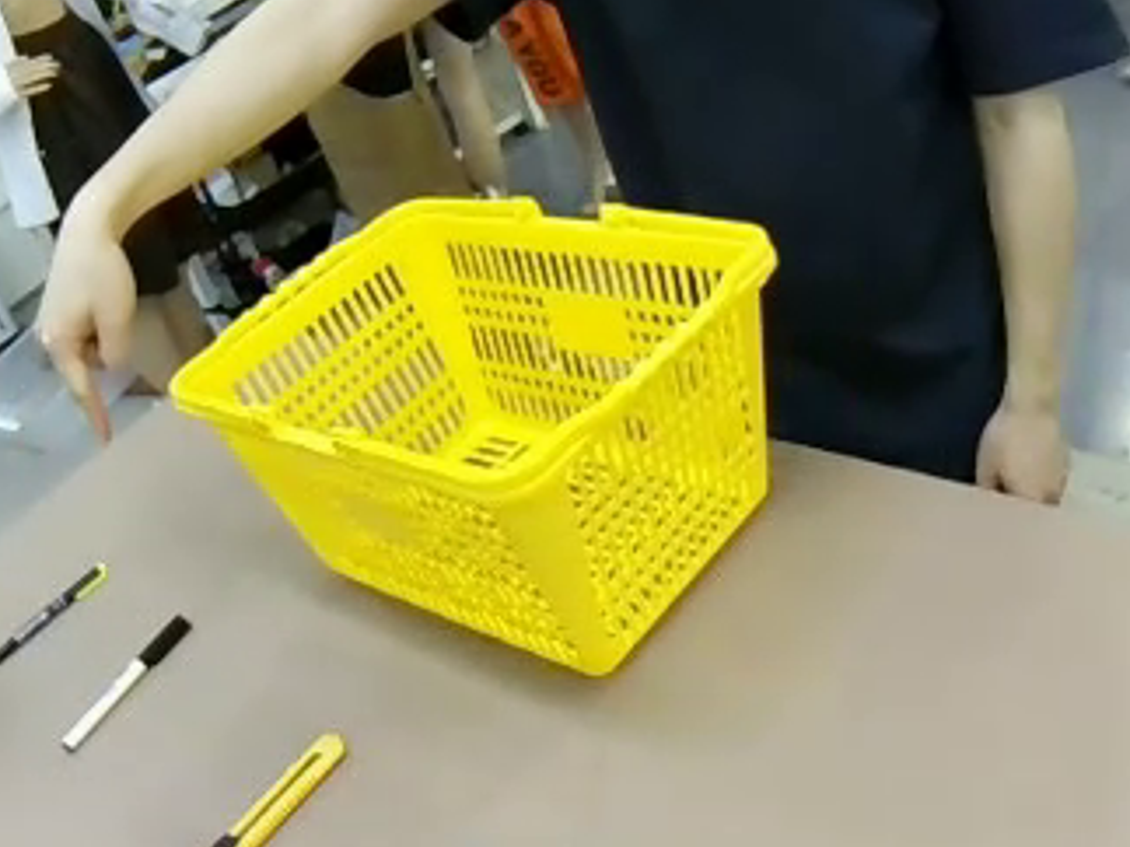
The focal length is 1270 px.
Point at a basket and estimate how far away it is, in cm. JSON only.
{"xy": [498, 407], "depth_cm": 99.7}
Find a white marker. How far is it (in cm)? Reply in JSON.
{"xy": [180, 628], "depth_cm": 93.6}
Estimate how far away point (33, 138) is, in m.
2.202
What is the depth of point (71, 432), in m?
3.256
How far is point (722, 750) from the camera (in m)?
0.695
